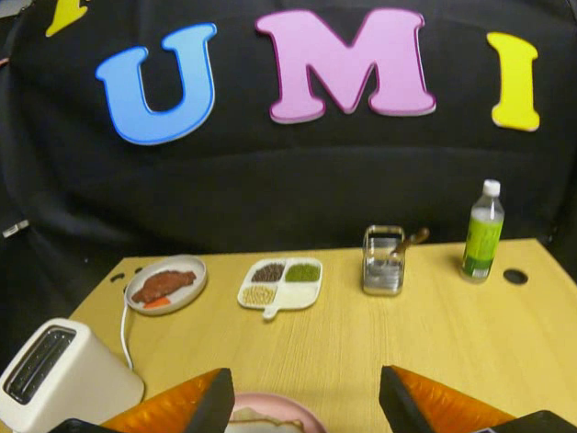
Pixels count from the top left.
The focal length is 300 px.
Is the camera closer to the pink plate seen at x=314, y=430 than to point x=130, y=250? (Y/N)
Y

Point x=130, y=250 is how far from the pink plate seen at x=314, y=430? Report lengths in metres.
0.795 m

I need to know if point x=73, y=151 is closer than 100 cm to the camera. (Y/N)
Y

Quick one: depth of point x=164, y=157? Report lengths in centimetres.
68.7 cm

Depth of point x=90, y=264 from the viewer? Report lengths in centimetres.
87.5 cm

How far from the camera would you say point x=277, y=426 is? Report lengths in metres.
0.263 m

